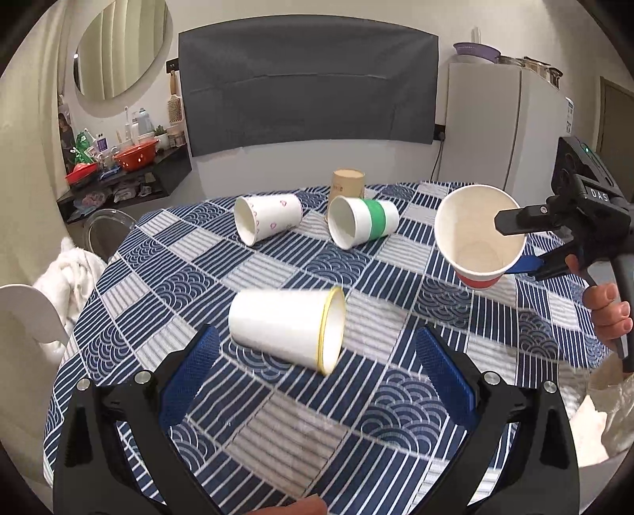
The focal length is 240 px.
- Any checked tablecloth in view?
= yes
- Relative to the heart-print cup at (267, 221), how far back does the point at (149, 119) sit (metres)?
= 0.421
